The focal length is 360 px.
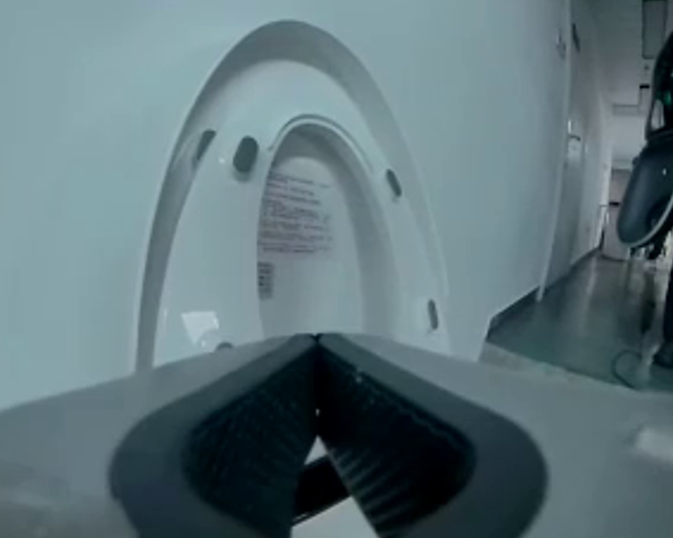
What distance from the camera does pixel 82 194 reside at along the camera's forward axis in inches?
11.42

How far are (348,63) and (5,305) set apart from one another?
0.489 metres

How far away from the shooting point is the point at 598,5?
7.047ft

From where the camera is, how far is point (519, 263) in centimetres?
156.3

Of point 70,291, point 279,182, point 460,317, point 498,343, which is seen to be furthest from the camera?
point 498,343

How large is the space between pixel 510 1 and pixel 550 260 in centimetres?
164.1

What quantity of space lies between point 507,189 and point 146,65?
4.025ft

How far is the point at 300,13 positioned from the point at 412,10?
31.7 centimetres

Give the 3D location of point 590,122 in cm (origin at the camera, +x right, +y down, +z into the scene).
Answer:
(235.4, -115.4, 274.2)

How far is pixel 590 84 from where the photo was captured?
101.34 inches

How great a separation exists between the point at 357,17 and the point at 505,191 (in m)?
0.913

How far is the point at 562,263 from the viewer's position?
258.6 centimetres

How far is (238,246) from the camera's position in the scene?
0.292 meters

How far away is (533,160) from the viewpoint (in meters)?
1.433

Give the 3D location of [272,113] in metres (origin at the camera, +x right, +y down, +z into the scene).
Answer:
(-0.064, -0.153, 0.329)

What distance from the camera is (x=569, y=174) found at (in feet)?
7.195

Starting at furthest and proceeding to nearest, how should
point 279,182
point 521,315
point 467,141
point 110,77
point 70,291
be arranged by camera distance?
point 521,315 → point 467,141 → point 279,182 → point 70,291 → point 110,77

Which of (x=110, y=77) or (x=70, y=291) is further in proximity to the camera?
(x=70, y=291)

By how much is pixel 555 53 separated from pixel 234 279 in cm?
207.3

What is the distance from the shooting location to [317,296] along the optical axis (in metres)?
0.449

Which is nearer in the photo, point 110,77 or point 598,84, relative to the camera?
point 110,77

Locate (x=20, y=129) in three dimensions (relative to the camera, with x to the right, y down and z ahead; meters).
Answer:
(-0.280, -0.102, 0.231)

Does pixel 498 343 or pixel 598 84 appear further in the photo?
pixel 598 84
